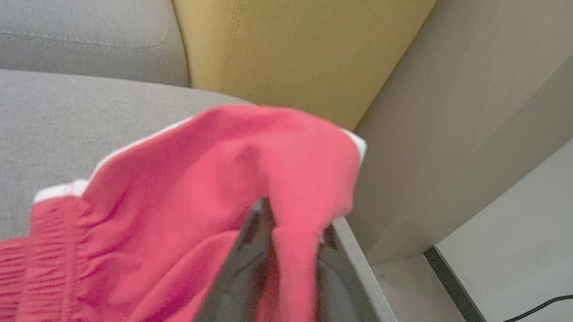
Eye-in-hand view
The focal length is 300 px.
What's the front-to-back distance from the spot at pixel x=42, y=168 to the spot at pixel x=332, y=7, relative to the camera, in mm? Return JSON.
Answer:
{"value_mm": 181}
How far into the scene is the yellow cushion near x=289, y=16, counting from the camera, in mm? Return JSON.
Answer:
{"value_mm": 374}
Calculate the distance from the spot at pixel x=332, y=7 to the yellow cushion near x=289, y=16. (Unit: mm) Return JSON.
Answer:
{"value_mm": 55}
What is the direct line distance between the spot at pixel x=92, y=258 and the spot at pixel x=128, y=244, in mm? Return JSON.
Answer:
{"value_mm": 14}
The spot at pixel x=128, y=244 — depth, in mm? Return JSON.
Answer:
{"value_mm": 128}
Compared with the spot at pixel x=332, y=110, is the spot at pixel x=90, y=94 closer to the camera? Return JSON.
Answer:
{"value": true}
